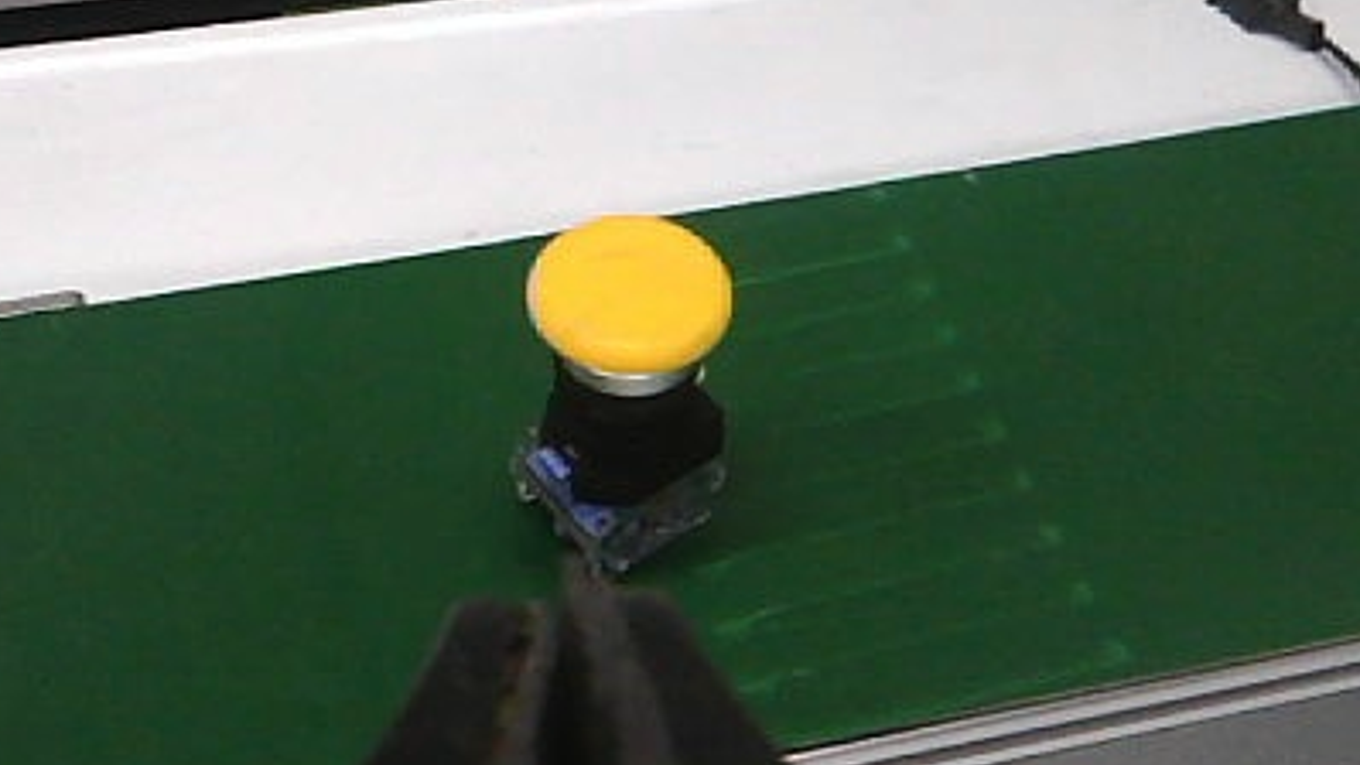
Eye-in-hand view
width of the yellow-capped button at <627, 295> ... 37 millimetres
